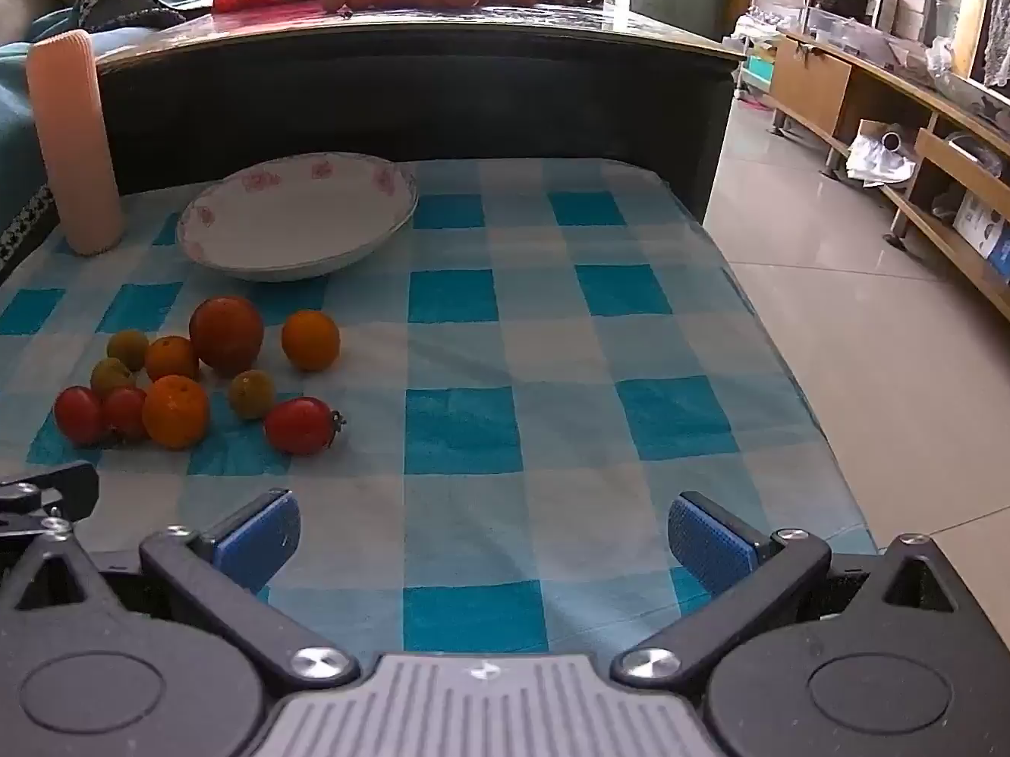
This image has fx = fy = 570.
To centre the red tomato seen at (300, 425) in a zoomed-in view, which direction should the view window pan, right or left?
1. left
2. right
1

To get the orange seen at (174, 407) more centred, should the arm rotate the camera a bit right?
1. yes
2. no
2

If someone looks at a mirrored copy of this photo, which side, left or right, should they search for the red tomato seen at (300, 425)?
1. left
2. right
2

